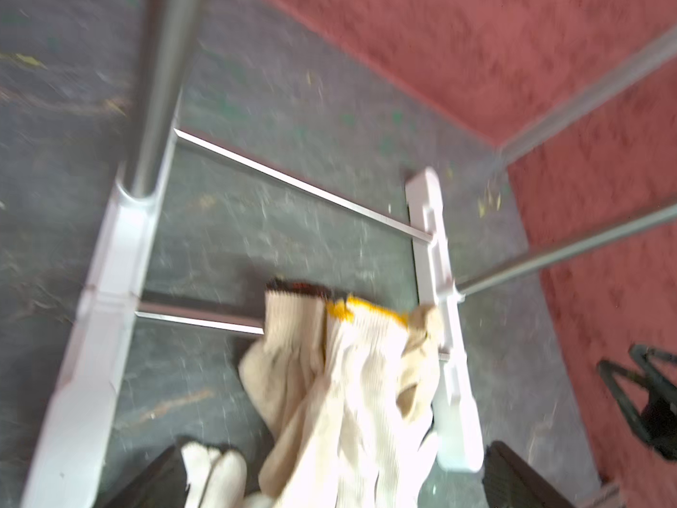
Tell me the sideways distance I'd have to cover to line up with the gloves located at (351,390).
Right 1.5 cm
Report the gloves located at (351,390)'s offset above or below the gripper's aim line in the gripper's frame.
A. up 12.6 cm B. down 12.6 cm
B.
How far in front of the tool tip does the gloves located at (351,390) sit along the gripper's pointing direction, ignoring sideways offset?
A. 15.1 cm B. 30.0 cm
A.
